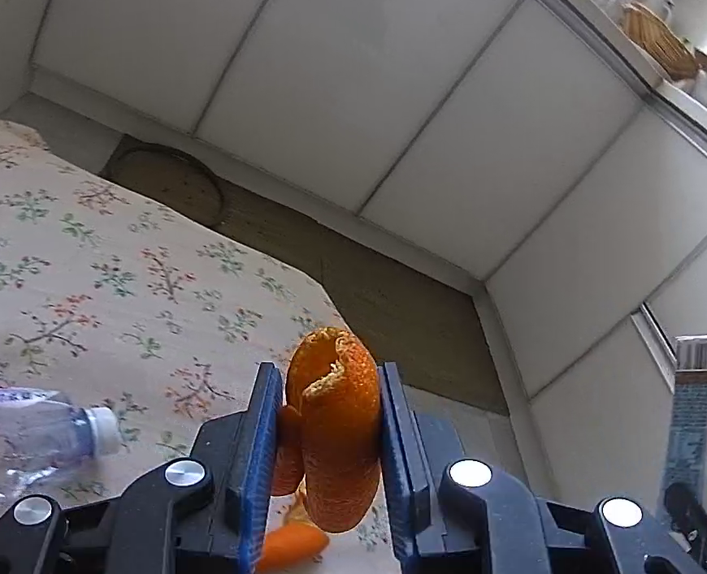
**Distance of the spot at pixel x=463, y=416 from camera < 71 in?**
Yes.

**closer one? the spot at pixel x=110, y=433 / the spot at pixel x=209, y=138**
The spot at pixel x=110, y=433.

**Which one's nearer, the spot at pixel x=694, y=196 or the spot at pixel x=101, y=265?**
The spot at pixel x=101, y=265.

**Which is the far one, the spot at pixel x=234, y=407 or the spot at pixel x=518, y=13?**
The spot at pixel x=518, y=13.

